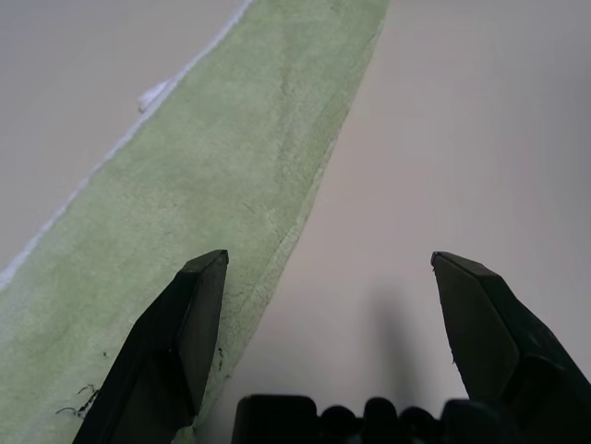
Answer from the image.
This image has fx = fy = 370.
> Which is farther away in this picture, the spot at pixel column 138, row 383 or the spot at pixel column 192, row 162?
the spot at pixel column 192, row 162
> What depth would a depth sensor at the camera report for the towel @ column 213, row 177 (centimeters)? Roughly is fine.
19 cm
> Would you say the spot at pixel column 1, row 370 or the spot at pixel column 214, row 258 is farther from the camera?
the spot at pixel column 1, row 370
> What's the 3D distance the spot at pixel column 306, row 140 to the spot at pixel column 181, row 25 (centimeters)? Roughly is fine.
19 cm
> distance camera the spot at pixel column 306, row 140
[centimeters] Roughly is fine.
21 cm
